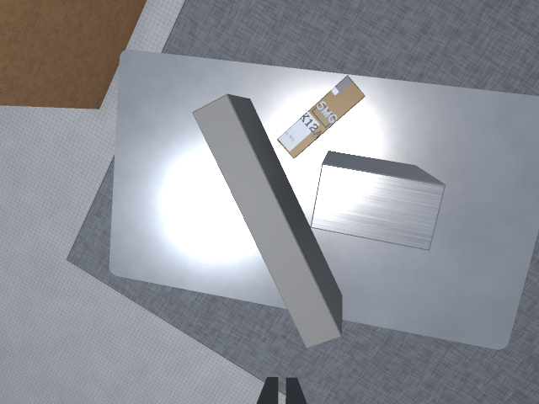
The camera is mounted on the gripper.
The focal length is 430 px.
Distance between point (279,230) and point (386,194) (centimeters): 8 centimetres
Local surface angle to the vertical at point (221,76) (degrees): 90 degrees
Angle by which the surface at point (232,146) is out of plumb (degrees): 90 degrees
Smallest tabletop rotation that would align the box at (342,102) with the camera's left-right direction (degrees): 42 degrees
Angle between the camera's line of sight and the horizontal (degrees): 75 degrees
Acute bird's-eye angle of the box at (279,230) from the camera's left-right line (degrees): 64 degrees
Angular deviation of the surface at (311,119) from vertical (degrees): 90 degrees
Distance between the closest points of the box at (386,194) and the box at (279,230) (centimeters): 2 centimetres
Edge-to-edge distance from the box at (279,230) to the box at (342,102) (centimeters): 1 centimetre
